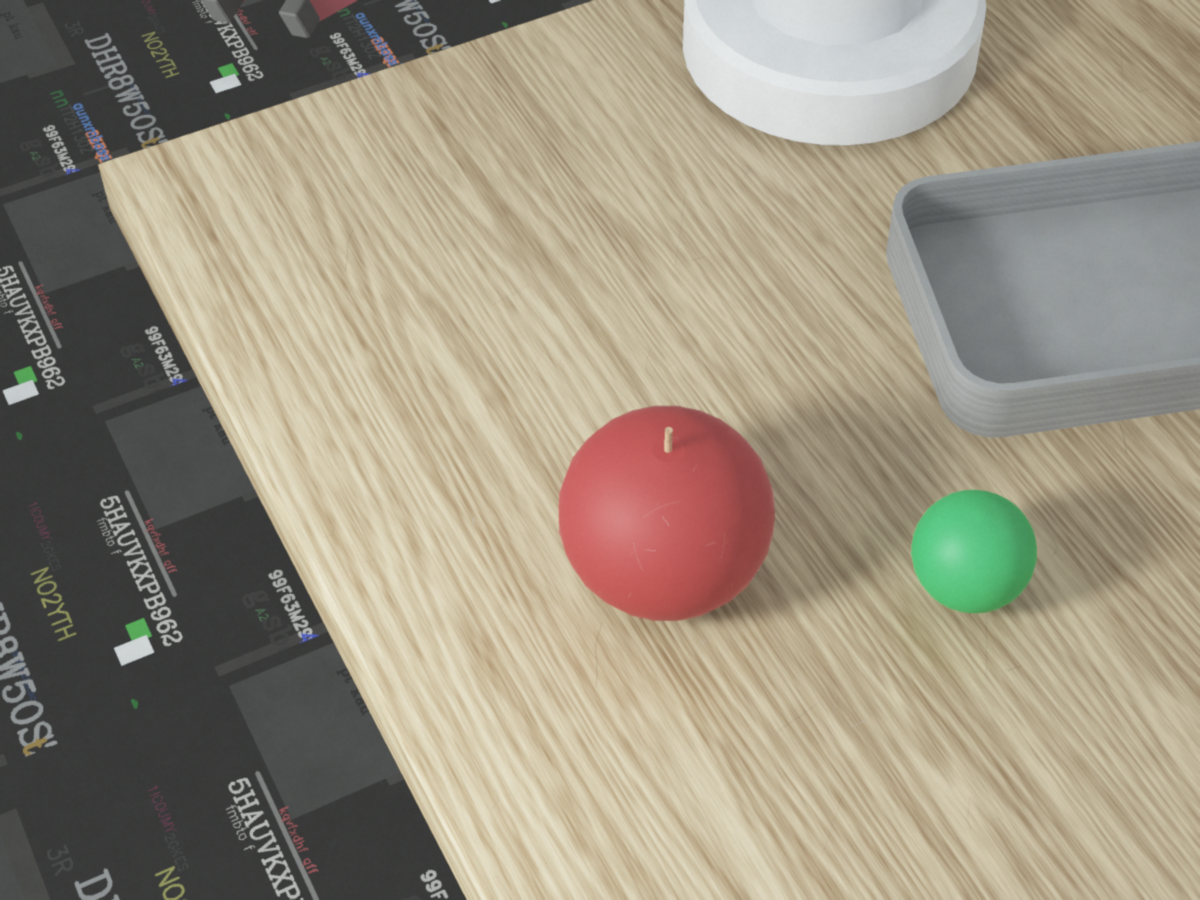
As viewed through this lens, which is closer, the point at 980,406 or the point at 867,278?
the point at 980,406

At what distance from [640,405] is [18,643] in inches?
45.63

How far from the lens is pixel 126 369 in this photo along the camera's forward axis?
6.513ft

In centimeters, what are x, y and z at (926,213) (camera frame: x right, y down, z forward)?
(13.3, -9.6, 81.9)

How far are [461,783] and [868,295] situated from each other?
26.9 cm

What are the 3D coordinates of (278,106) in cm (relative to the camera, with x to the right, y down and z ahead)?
(-14.0, -15.0, 87.7)

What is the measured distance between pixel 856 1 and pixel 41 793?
1133mm

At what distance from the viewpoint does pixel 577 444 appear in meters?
0.756

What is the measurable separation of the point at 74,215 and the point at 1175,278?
154.5 cm

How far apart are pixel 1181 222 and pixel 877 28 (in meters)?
0.149

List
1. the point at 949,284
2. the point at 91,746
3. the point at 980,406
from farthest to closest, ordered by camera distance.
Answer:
the point at 91,746
the point at 949,284
the point at 980,406

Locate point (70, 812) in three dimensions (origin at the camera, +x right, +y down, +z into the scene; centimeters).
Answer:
(-44.0, 30.1, 167.4)

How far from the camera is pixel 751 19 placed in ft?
2.815

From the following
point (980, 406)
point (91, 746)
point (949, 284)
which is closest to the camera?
point (980, 406)

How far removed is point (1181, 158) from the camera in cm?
82.0

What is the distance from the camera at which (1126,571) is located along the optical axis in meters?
0.717

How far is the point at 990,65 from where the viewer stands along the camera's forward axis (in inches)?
35.09

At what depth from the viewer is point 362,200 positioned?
0.840 m

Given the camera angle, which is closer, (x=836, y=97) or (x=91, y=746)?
(x=836, y=97)

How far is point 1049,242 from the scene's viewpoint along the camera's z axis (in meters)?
0.817

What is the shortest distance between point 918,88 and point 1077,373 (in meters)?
0.148

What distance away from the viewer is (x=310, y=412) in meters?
0.766
